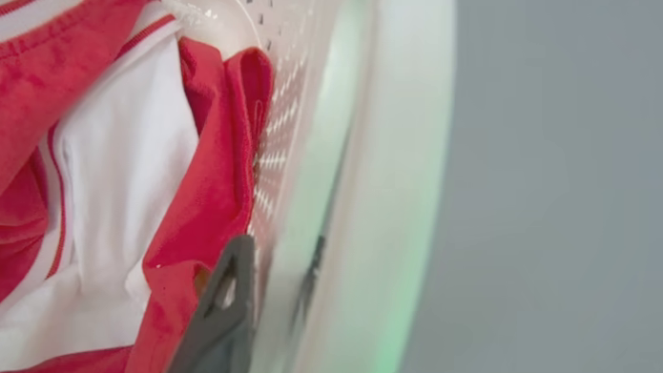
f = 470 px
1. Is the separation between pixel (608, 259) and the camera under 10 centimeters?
no
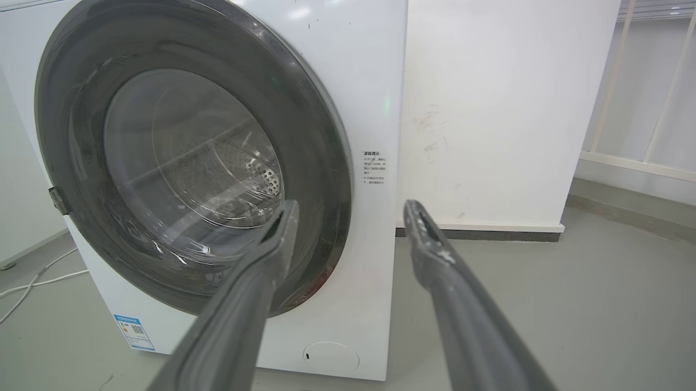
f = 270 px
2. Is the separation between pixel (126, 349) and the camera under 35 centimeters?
no
